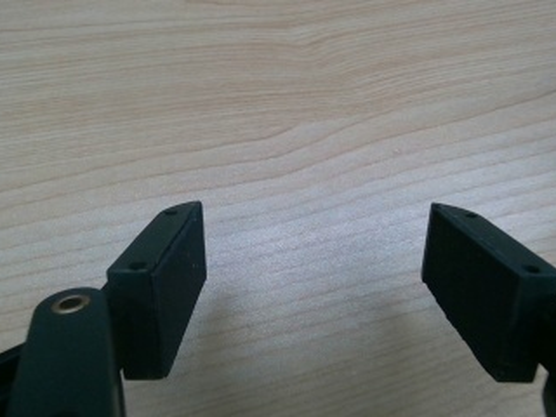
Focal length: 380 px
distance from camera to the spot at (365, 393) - 4 inches
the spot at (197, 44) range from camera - 7 inches
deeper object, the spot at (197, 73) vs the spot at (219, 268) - the spot at (197, 73)
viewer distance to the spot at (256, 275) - 5 inches
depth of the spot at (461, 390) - 4 inches
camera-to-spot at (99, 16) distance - 7 inches
